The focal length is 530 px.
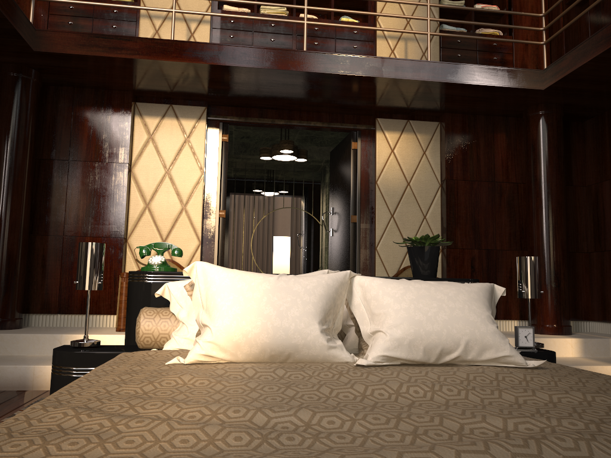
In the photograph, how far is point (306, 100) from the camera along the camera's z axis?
4.51m

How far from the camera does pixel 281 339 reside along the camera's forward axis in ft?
4.82

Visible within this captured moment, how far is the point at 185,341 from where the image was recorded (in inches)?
70.8

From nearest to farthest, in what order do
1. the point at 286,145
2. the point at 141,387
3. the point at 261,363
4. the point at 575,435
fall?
the point at 575,435 < the point at 141,387 < the point at 261,363 < the point at 286,145

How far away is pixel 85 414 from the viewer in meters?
0.85

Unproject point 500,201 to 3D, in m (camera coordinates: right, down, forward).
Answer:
(1.74, -0.24, 4.71)

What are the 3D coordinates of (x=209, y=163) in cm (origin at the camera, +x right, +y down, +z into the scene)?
(-84, -57, 462)

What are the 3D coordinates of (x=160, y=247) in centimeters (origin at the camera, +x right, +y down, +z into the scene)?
(-63, 8, 230)

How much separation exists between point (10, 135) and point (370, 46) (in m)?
3.09

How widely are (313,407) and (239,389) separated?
0.88ft

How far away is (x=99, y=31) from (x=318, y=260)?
343cm

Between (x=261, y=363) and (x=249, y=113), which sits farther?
(x=249, y=113)

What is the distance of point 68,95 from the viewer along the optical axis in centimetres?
429

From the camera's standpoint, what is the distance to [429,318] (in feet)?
5.03

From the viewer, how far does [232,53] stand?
152 inches

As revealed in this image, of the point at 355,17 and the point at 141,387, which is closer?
the point at 141,387

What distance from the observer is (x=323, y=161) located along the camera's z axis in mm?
6347

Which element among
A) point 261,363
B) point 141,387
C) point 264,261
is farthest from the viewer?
point 264,261

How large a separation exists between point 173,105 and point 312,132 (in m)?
1.73

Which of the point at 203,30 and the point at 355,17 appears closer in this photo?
the point at 203,30

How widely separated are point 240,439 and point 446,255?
407cm

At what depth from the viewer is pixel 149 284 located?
2.16m

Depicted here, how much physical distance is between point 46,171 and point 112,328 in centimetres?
136
